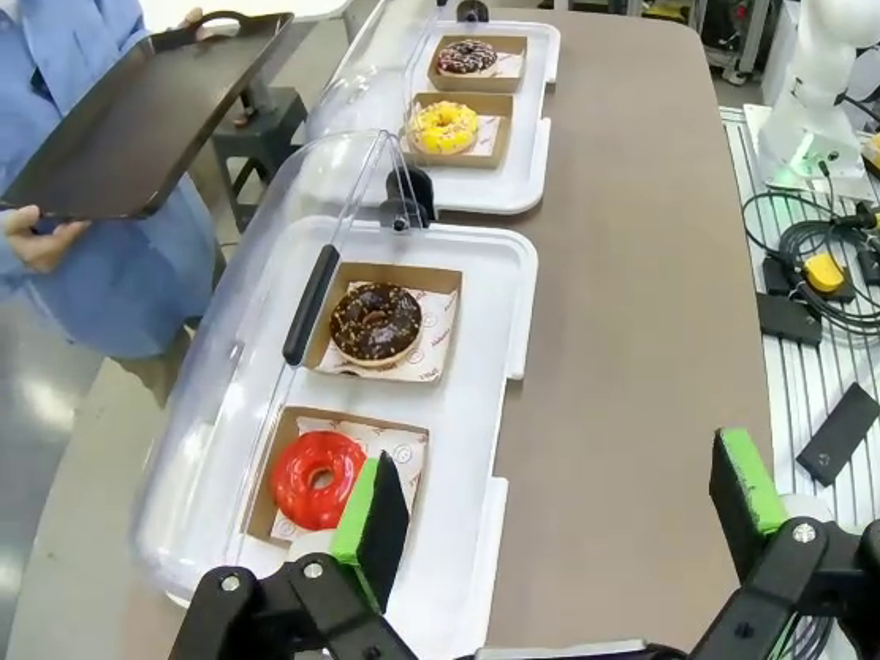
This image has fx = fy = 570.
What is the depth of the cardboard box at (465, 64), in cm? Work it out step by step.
Real size ≈ 14.8 cm
Edge pixels: (429, 64), (524, 64)
Size in pixels = 524 − 429 = 95 px
Distance = focal length × real size ÷ size in pixels = 570 × 14.8 ÷ 95 = 88.8 cm
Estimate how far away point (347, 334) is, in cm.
54.3
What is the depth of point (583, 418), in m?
0.53
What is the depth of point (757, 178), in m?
0.93
